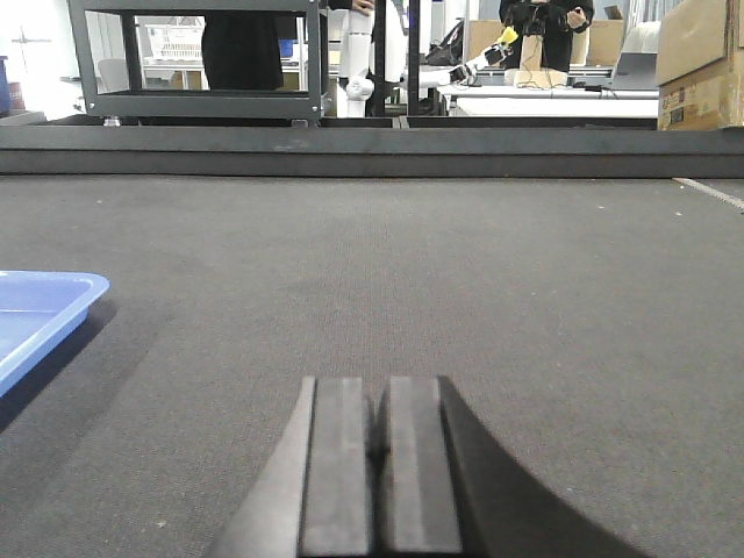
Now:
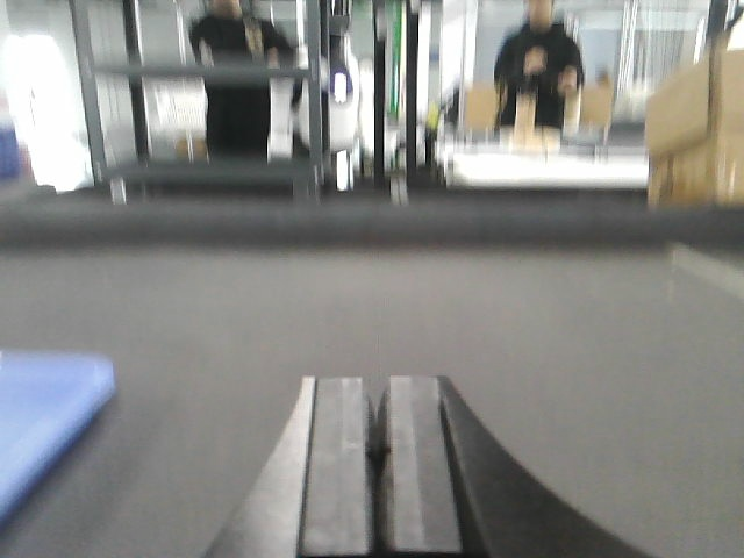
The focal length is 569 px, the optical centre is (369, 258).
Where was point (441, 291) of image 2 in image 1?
[443, 217]
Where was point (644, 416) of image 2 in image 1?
[649, 334]
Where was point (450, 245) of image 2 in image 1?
[453, 173]
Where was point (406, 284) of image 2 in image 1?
[407, 210]
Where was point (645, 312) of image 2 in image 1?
[652, 237]
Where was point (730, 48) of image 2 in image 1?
out of view
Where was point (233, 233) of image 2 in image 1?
[229, 159]
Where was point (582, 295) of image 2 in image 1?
[588, 221]
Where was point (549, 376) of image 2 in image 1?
[552, 296]
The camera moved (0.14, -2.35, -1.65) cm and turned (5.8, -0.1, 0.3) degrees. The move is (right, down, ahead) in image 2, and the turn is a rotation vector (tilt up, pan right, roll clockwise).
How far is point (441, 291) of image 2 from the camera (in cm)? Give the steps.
In image 1: (443, 217)
Lens distortion: small
Corrected for the turn = (443, 217) rotated by (-5.8, 0.1, -0.3) degrees = (444, 274)
Shift in y = 274 − 291 = -17 px
Pixels from centre = 274 − 258 = 16 px
Depth = (focal length × move down − pixels from centre × move ahead) ÷ shift = (569 × (-2.35) − 16 × (-1.65)) ÷ (-17) = (-1337.15 − (-26.4)) ÷ (-17) = -1310.75 ÷ (-17) = 77.1 cm
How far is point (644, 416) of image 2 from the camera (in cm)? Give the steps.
In image 1: (649, 334)
Lens distortion: small
Corrected for the turn = (649, 334) rotated by (-5.8, 0.1, -0.3) degrees = (656, 392)
Shift in y = 392 − 416 = -24 px
Pixels from centre = 392 − 258 = 134 px
Depth = (focal length × move down − pixels from centre × move ahead) ÷ shift = (569 × (-2.35) − 134 × (-1.65)) ÷ (-24) = (-1337.15 − (-221.1)) ÷ (-24) = -1116.05 ÷ (-24) = 46.5 cm
